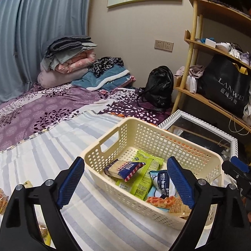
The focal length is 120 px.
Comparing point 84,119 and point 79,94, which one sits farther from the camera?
point 79,94

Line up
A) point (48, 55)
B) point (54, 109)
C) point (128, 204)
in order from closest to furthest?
point (128, 204) < point (54, 109) < point (48, 55)

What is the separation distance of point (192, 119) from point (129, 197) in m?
0.582

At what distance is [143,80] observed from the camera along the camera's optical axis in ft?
3.676

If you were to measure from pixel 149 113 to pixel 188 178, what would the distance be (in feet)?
2.417

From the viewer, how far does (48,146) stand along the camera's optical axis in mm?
372

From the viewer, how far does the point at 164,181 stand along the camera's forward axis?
21.5 cm

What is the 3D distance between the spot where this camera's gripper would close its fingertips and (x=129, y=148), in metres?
0.246

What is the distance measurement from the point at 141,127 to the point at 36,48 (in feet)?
4.937

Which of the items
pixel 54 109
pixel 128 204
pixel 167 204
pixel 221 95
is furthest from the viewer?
pixel 54 109

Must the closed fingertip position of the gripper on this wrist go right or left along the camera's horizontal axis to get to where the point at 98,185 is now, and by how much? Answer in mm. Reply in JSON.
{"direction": "left", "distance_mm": 65}

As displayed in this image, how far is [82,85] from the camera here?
103.9 cm

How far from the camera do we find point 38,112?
67.9 centimetres

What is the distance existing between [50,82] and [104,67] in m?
0.578

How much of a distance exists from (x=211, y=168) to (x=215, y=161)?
0.026 meters

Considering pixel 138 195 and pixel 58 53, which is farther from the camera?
pixel 58 53

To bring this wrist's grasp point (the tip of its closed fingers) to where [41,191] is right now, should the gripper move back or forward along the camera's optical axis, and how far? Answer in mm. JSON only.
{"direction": "back", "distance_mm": 76}

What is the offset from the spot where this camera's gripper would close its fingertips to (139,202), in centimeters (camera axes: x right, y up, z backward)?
(2.2, -7.8, -2.0)

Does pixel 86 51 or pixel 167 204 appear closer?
pixel 167 204

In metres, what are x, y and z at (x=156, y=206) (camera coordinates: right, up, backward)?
(0.062, -0.160, -0.191)

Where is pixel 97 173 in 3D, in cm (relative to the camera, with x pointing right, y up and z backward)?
(-4.8, -8.1, -18.6)

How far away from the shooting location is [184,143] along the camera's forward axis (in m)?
0.272

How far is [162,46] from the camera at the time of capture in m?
0.828

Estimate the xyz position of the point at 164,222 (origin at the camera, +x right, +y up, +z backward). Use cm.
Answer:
(8.0, -19.6, -17.2)

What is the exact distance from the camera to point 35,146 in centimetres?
43.3

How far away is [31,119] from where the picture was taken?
0.598 metres

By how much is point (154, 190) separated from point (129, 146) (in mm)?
171
